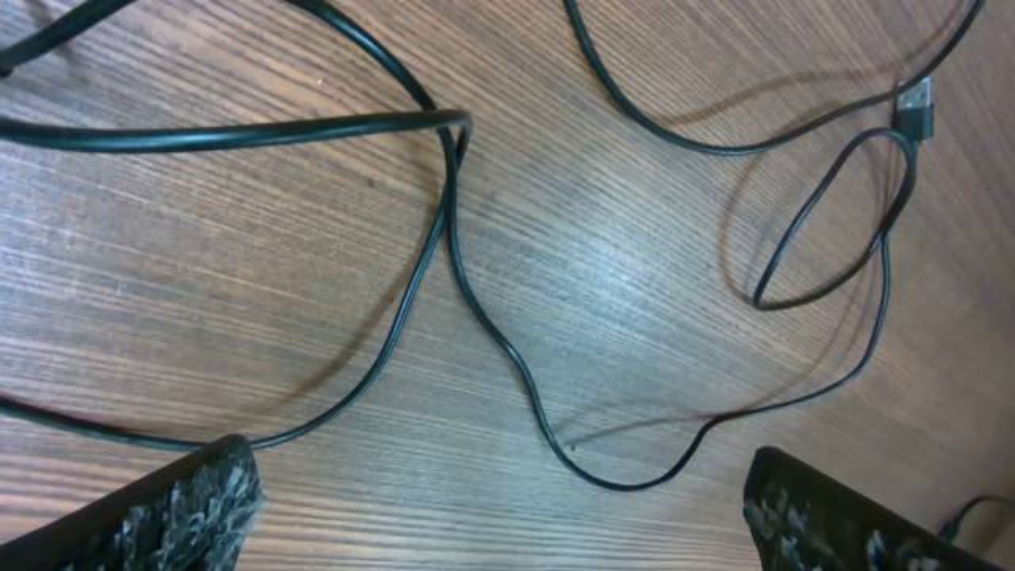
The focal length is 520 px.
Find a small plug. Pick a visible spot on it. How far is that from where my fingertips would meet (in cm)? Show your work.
Where the fingertips would meet: at (503, 468), depth ≈ 9.5 cm
Small plug: at (914, 102), depth ≈ 24.3 cm
Forward = object depth - fingertip depth = 24.3 - 9.5 = 14.8 cm
Right of the fingertips ≈ 19.5 cm
Down from the fingertips ≈ -12.2 cm
Distance = √(forward² + right² + down²) = √(14.8² + 19.5² + (-12.2)²) = 27.4 cm
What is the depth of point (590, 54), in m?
0.173
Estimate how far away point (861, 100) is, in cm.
23.7
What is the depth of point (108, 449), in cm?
16.2
